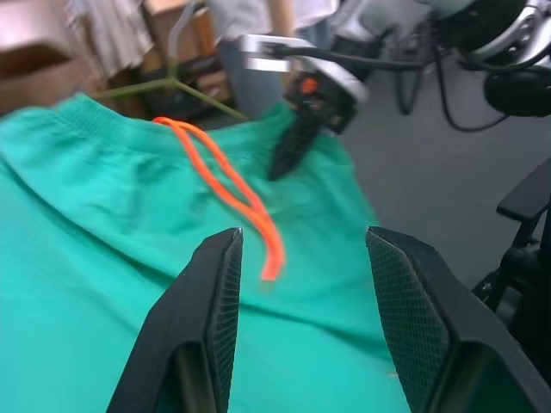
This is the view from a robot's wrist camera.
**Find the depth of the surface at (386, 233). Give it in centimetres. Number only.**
9.5

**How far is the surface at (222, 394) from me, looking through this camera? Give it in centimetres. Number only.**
7.4

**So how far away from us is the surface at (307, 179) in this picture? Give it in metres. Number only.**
0.330

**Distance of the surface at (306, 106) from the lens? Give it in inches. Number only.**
12.1

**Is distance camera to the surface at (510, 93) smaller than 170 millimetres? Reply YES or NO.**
NO

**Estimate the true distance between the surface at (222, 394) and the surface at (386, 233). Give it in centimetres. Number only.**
5.8

